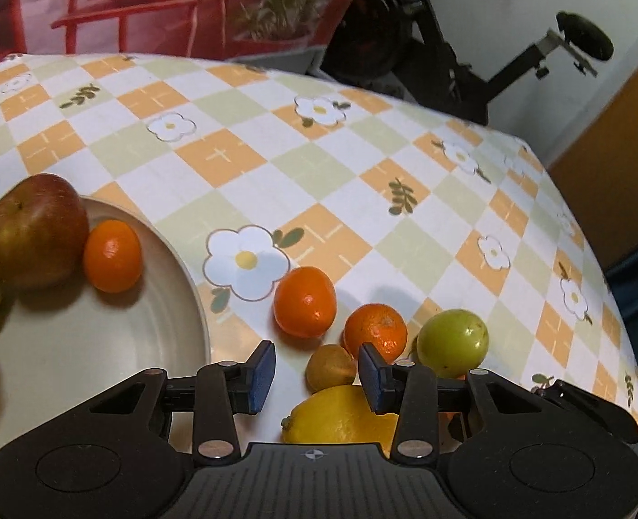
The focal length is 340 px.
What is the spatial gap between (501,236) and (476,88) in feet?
2.97

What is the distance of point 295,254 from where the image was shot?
232mm

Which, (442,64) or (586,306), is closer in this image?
(586,306)

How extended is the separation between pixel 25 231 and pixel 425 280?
0.27m

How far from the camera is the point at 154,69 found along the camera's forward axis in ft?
1.00

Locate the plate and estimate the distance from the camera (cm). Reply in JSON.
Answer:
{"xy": [96, 348], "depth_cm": 15.2}

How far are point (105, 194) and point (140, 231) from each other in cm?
6.9

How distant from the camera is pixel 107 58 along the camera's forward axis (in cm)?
29.9

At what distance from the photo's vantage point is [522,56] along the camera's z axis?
0.78 meters

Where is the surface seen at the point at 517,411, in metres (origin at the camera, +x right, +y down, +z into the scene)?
(0.053, 0.040, 0.072)

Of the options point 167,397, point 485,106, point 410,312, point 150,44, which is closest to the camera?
point 167,397

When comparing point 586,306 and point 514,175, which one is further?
point 514,175

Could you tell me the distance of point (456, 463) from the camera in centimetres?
5.2

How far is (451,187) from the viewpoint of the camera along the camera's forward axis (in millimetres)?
337

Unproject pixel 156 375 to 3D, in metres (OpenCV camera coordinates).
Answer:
(-0.050, 0.035, 0.091)

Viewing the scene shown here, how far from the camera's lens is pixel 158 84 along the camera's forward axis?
0.954ft

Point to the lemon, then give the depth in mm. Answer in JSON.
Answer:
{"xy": [345, 416], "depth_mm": 135}

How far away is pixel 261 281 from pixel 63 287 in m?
0.13

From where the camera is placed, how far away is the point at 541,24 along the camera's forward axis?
835mm
